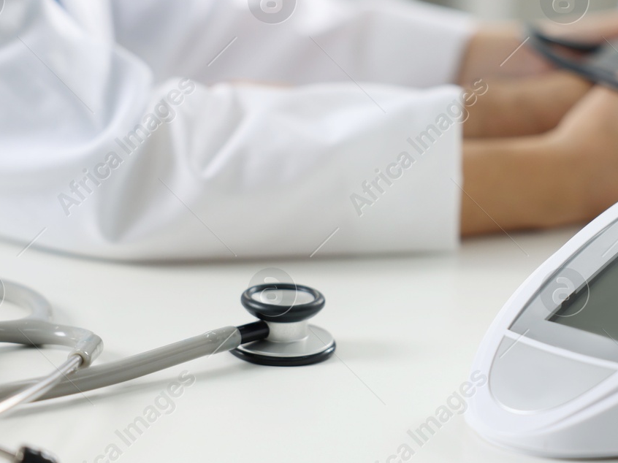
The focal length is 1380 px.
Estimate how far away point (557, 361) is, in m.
0.51
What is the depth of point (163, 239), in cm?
65.9
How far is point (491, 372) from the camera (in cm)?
51.6
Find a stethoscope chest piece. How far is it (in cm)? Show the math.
Location: (285, 326)
Edge pixels: (252, 286), (317, 362)
Size in pixels = √((317 − 252)² + (362 − 286)²) = 100 px
True size ≈ 4.1 cm
Distance = focal length × true size / size in pixels = 1380 × 4.1 / 100 = 56.6 cm
